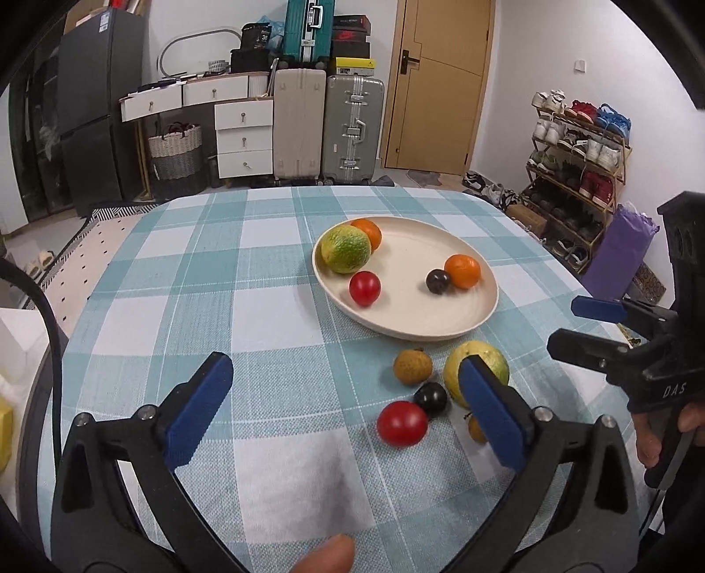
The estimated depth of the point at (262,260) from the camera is 14 in.
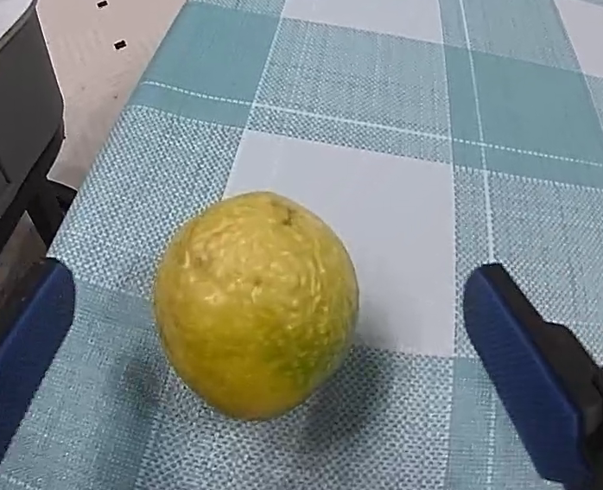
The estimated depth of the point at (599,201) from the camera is 8 in.
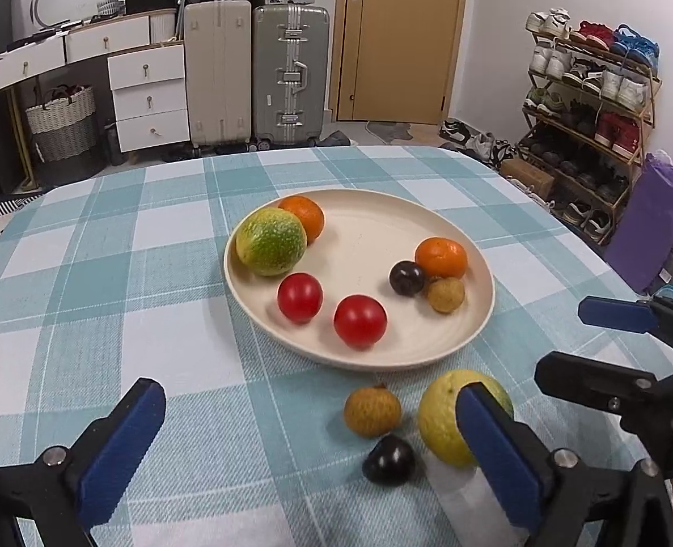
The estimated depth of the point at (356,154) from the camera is 22 in.
